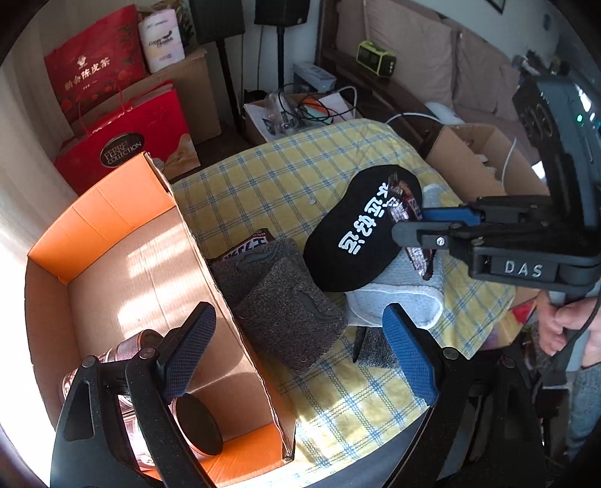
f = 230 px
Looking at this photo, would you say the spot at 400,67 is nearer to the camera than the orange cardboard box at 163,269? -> no
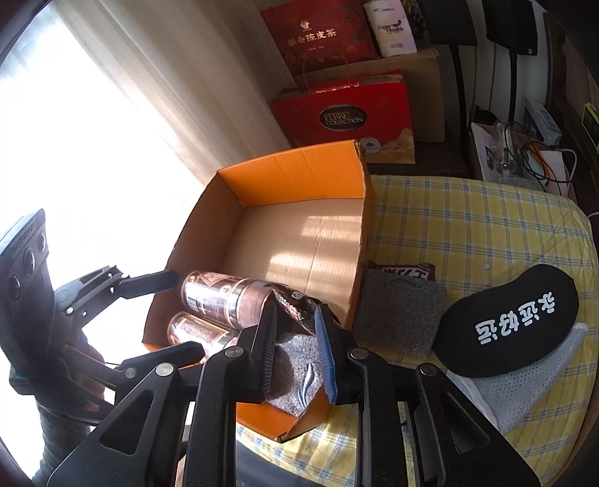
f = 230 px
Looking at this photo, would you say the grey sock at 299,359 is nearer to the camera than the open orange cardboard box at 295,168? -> yes
